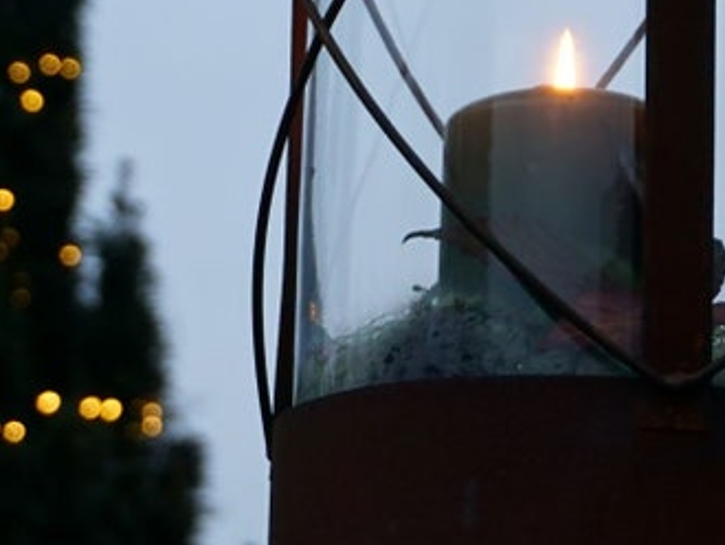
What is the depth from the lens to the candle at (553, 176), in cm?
222.3
